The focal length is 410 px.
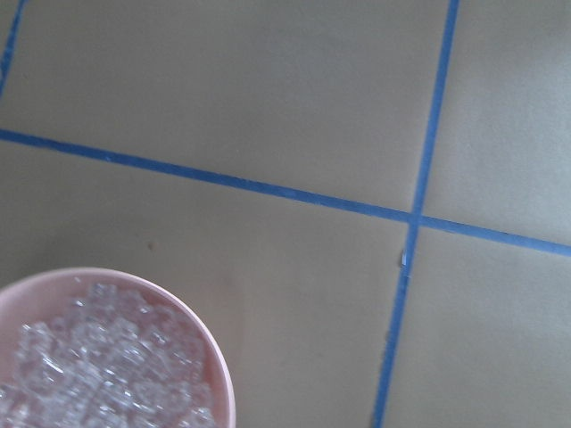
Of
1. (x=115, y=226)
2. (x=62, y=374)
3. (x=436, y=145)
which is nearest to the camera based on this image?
(x=62, y=374)

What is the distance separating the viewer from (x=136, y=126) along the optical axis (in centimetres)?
38.0

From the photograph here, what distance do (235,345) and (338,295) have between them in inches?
4.04

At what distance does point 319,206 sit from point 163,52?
206 mm

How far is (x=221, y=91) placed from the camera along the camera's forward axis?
388mm

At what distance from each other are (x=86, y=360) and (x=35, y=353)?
0.130 ft

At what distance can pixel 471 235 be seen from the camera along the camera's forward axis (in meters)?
0.391

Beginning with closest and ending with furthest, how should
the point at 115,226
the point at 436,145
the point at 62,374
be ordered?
1. the point at 62,374
2. the point at 115,226
3. the point at 436,145

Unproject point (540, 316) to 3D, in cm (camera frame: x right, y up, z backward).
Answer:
(23.9, -9.9, -38.9)

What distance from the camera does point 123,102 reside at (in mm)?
381

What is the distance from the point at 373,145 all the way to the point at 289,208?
100 millimetres

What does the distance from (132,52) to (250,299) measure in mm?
255

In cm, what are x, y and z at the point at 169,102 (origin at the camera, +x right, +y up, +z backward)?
(-10.9, 10.3, -38.4)

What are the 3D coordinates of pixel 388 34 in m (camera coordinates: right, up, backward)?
(0.100, 0.175, -0.404)

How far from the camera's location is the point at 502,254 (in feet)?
1.284

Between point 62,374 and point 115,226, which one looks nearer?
point 62,374

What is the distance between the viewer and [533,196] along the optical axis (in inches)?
15.70

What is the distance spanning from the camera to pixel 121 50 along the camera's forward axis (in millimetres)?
386

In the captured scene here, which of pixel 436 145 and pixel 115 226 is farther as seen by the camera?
pixel 436 145

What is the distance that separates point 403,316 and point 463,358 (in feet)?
0.222

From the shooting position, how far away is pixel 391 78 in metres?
0.400

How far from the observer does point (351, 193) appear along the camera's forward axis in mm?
387
